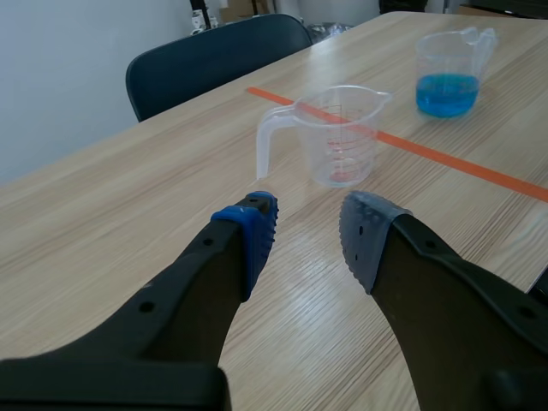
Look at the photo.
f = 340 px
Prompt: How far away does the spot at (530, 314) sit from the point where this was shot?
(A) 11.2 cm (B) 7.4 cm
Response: (B) 7.4 cm

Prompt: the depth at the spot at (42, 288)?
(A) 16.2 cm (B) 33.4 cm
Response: (B) 33.4 cm

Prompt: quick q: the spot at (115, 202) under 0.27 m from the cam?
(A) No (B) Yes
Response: (A) No

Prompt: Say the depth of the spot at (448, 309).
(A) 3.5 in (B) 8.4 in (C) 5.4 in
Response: (A) 3.5 in

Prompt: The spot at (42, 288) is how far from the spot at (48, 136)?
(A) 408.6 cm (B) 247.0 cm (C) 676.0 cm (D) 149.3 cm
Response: (D) 149.3 cm

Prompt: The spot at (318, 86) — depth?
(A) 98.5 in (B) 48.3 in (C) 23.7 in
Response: (C) 23.7 in

